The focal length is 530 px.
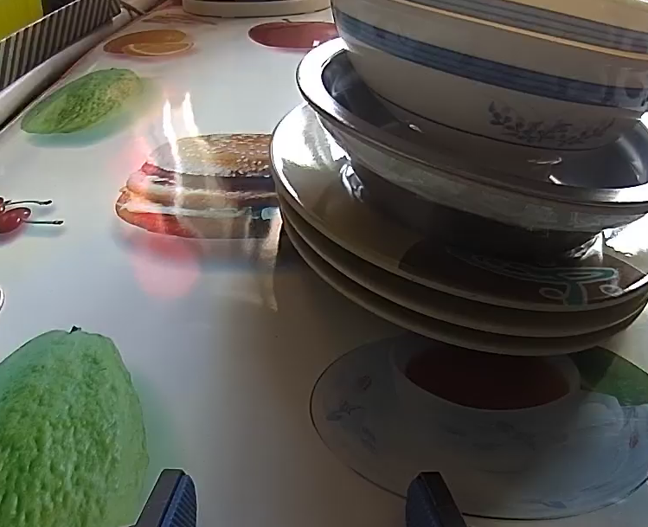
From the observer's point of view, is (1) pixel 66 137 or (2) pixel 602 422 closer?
(2) pixel 602 422

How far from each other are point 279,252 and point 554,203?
0.100 meters

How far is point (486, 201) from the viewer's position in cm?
12.1

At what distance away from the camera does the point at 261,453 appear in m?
0.129

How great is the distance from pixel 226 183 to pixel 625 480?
0.185 metres

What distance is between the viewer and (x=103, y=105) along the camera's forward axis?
0.937 ft

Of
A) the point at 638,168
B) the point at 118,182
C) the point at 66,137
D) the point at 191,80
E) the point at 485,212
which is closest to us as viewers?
the point at 485,212

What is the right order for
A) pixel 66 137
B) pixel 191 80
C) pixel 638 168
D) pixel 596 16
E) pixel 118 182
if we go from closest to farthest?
1. pixel 596 16
2. pixel 638 168
3. pixel 118 182
4. pixel 66 137
5. pixel 191 80

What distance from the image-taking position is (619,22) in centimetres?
9.9

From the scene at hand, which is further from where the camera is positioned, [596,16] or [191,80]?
[191,80]

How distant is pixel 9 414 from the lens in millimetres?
132

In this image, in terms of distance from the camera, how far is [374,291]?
0.145m

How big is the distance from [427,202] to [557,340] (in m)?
0.053

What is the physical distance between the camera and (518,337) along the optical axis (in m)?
0.140

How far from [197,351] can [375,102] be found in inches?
3.69

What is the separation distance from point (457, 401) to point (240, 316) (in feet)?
0.233

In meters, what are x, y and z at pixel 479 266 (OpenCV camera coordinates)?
(0.041, 0.000, 0.138)

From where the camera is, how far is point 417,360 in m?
0.155

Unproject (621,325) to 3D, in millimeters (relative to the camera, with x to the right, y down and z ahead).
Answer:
(92, 16, 145)

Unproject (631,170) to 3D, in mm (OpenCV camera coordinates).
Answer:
(101, -35, 154)

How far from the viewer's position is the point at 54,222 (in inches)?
7.89

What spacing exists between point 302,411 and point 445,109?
0.089 meters
